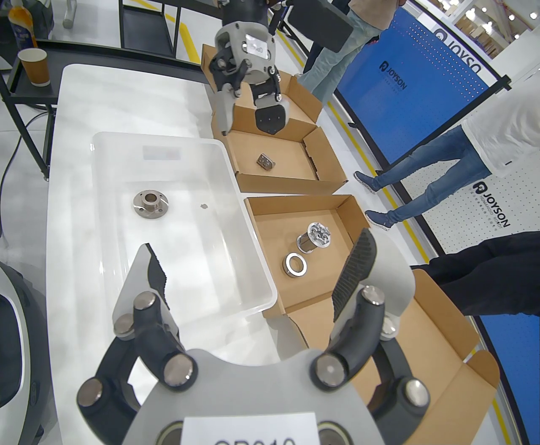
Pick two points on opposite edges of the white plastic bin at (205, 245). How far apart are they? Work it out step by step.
Physical span: about 30.4 cm
Edges: (173, 137), (194, 327)
Apparent span = sqrt((194 - 173)^2 + (327 - 137)^2) = 191 px
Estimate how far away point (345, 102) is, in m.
2.145
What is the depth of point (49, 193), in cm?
29.0
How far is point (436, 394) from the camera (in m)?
0.280
